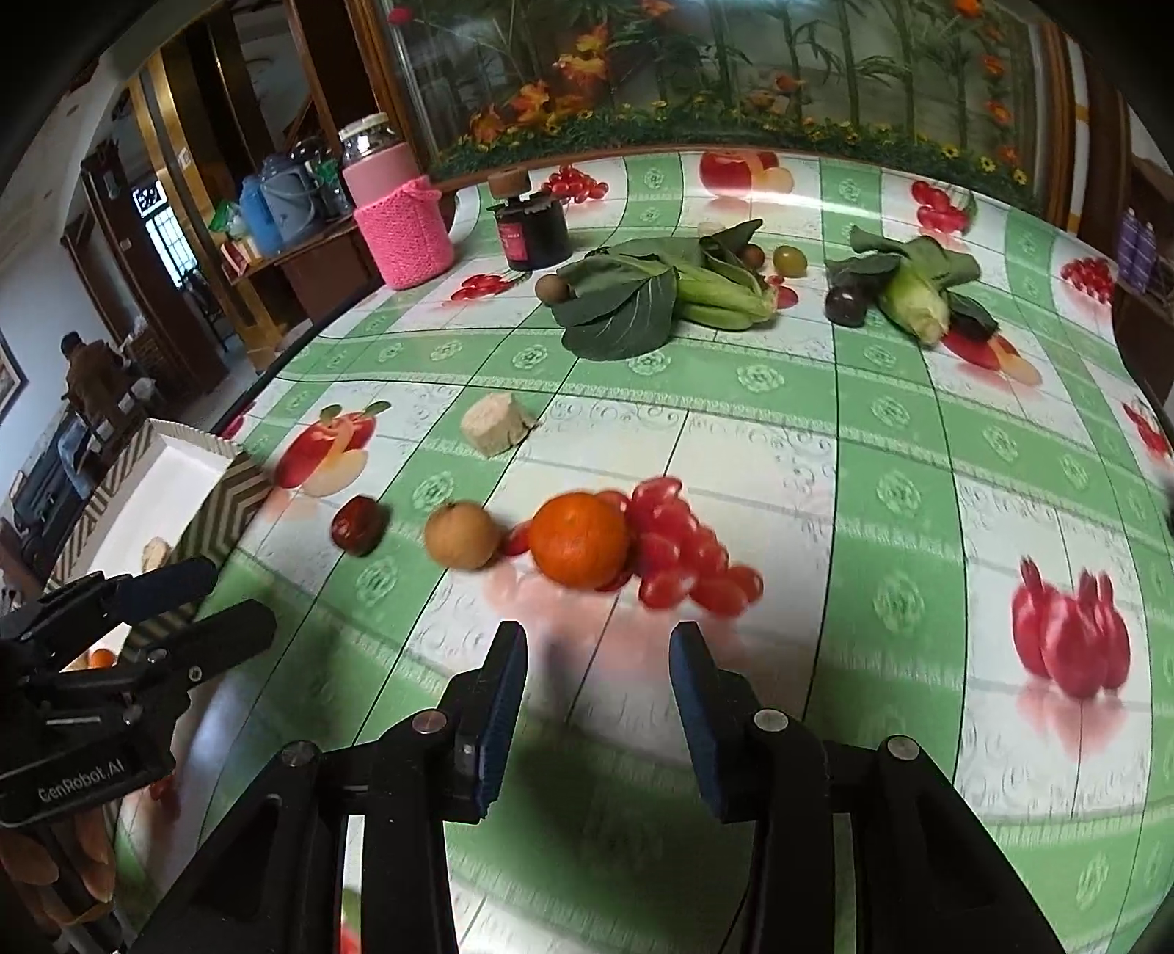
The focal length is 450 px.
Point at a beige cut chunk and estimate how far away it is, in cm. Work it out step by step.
Location: (495, 422)
Opposite edges: (471, 445), (519, 403)
Size in the image = √((519 − 471)² + (445 − 403)²) = 64 px
True size ≈ 2.8 cm
Distance from the camera = focal length × true size ÷ size in the image = 450 × 2.8 ÷ 64 = 19.7 cm
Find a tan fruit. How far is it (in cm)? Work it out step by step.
Location: (462, 538)
Opposite edges: (436, 509), (484, 564)
Size in the image = √((484 − 436)² + (564 − 509)²) = 73 px
True size ≈ 2.6 cm
Distance from the camera = focal length × true size ÷ size in the image = 450 × 2.6 ÷ 73 = 16.0 cm
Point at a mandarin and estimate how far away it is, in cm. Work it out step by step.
Location: (580, 541)
Opposite edges: (533, 517), (624, 562)
Size in the image = √((624 − 533)² + (562 − 517)²) = 102 px
True size ≈ 3.3 cm
Distance from the camera = focal length × true size ÷ size in the image = 450 × 3.3 ÷ 102 = 14.6 cm
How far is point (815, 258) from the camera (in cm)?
28.8
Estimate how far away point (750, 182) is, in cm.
32.0
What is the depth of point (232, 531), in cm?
20.4
